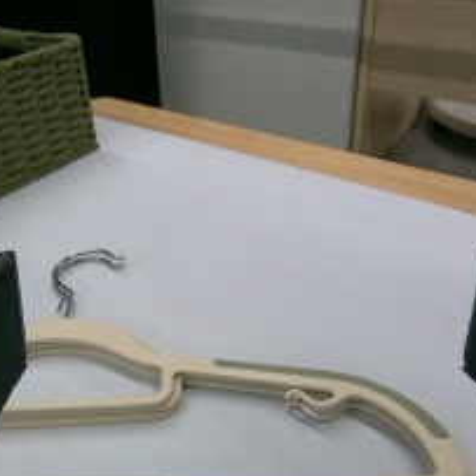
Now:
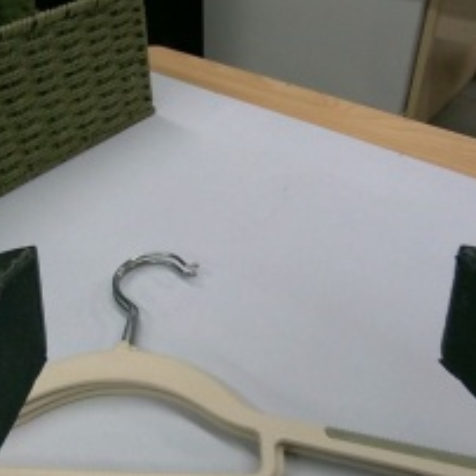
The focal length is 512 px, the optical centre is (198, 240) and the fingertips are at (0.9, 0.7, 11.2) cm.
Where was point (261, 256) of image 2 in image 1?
[180, 250]
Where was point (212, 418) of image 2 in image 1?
[126, 363]
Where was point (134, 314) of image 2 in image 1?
[68, 295]
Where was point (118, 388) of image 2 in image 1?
[52, 348]
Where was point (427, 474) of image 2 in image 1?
[289, 385]
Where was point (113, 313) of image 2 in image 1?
[51, 296]
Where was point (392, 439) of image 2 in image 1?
[266, 364]
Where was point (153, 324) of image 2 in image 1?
[86, 303]
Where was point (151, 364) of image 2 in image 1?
[77, 327]
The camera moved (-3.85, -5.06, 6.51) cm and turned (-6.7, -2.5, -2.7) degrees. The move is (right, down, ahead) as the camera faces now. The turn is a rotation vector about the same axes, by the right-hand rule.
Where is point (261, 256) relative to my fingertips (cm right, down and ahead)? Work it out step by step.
In image 1: (180, 250)
Lens distortion: small
With the camera's turn undone = (180, 250) rotated by (6.7, 2.5, 2.7) degrees = (203, 190)
Parallax in y = 190 - 256 = -66 px
Pixels from centre = 190 - 240 = -50 px
Depth = (focal length * move down - pixels from centre * move ahead) / parallax = (512 * (-5.06) - (-50) * 6.51) / (-66) = (-2590.72 - (-325.5)) / (-66) = -2265.22 / (-66) = 34.3 cm
Right of the camera = (x - centre x) * depth / focal length = (261 - 198) * 34.3 / 512 = 4.2 cm
Down from the camera = (y - centre y) * depth / focal length = (256 - 240) * 34.3 / 512 = 1.1 cm
From the fingertips = (right, down, depth) - fingertips = (4.2, 1.1, 34.3) - (0.9, 0.7, 11.2) = (3.3, 0.4, 23.1) cm
Would the fingertips close on that exact spot? no
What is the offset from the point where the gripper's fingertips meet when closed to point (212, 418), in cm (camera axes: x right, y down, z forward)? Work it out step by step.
In image 1: (126, 363)
Lens distortion: small
With the camera's turn undone = (126, 363) rotated by (6.7, 2.5, 2.7) degrees = (146, 298)
Parallax in y = 298 - 418 = -120 px
Pixels from centre = 298 - 240 = 58 px
Depth = (focal length * move down - pixels from centre * move ahead) / parallax = (512 * (-5.06) - 58 * 6.51) / (-120) = (-2590.72 - 377.58) / (-120) = -2968.3 / (-120) = 24.7 cm
Right of the camera = (x - centre x) * depth / focal length = (212 - 198) * 24.7 / 512 = 0.7 cm
Down from the camera = (y - centre y) * depth / focal length = (418 - 240) * 24.7 / 512 = 8.6 cm
From the fingertips = (right, down, depth) - fingertips = (0.7, 8.6, 24.7) - (0.9, 0.7, 11.2) = (-0.2, 7.9, 13.5) cm
Would the fingertips close on that exact spot? no
